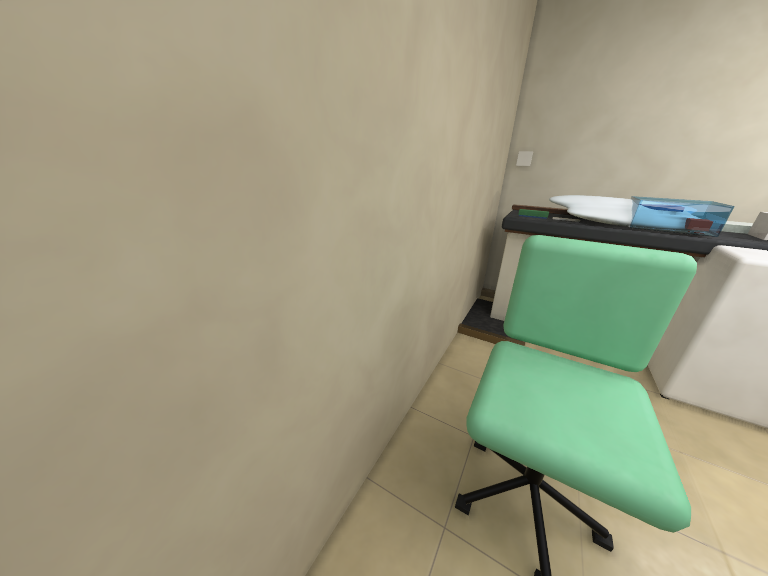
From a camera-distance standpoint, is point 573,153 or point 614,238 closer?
point 614,238

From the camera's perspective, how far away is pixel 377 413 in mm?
1228

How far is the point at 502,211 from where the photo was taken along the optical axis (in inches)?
109.79

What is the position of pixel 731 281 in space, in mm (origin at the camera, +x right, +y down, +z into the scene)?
(1826, -34, 1451)

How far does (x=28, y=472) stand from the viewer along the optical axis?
320 millimetres

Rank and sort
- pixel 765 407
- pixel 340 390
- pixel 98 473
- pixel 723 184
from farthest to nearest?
1. pixel 723 184
2. pixel 765 407
3. pixel 340 390
4. pixel 98 473

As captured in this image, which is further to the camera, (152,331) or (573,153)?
(573,153)

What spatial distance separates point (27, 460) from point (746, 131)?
3484mm

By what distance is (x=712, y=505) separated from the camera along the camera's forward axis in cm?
122.3

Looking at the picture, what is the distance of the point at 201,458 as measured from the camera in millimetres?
513

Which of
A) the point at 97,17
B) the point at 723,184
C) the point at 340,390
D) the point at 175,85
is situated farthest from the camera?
the point at 723,184

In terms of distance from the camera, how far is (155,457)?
0.44m

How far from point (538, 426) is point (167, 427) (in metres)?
0.94

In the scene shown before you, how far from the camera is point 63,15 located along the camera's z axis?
269 millimetres

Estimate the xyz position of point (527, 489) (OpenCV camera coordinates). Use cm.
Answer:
(65.7, 92.3, 126.4)

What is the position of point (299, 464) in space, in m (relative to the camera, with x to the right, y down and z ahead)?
(-0.243, 0.507, 0.793)

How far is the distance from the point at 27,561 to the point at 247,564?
1.700 ft

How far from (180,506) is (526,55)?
10.811ft

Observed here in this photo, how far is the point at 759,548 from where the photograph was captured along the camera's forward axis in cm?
108.7

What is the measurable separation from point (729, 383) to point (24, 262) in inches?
108.75

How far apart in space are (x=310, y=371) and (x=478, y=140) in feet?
5.23

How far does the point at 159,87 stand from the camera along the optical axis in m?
0.34

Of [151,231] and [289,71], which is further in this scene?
[289,71]
